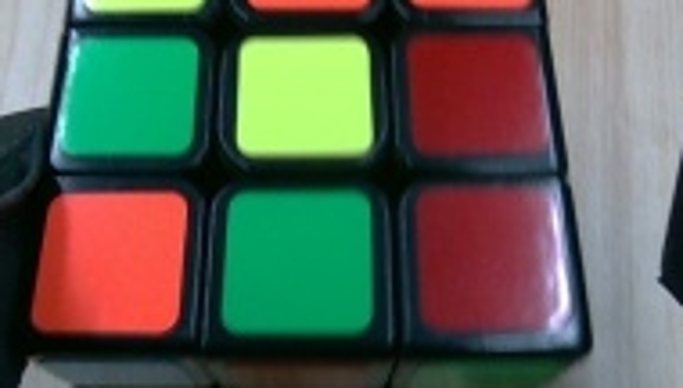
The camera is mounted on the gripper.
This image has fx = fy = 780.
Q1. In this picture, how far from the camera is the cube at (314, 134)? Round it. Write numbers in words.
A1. three inches

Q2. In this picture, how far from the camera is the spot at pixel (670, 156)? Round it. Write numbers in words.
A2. six inches

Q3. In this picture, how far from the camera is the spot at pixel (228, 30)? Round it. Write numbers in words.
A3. three inches

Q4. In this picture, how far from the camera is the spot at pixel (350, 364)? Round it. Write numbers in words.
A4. three inches

